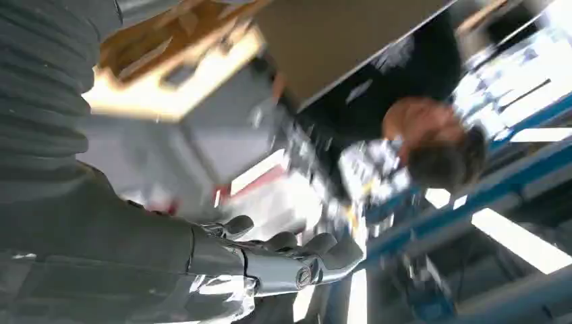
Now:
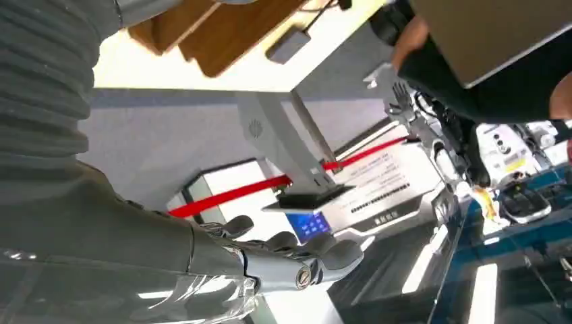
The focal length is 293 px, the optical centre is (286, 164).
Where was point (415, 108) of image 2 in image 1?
[293, 136]
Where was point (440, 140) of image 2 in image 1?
[315, 164]
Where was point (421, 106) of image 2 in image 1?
[299, 133]
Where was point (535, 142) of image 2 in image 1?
[381, 168]
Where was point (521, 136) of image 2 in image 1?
[372, 162]
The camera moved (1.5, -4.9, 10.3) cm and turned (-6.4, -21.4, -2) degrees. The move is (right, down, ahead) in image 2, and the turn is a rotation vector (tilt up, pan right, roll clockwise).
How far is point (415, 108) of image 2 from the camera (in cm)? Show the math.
In image 1: (293, 136)
Lens distortion: small
With the camera's turn undone = (293, 136) rotated by (6.4, 21.4, 2) degrees = (412, 101)
Shift in y = 101 − 108 = -7 px, too small to triangulate
Depth ≈ 182.9 cm
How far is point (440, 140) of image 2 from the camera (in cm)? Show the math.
In image 1: (315, 164)
Lens distortion: small
With the camera's turn undone = (315, 164) rotated by (6.4, 21.4, 2) degrees = (437, 132)
Shift in y = 132 − 140 = -8 px, too small to triangulate
Depth ≈ 175.1 cm
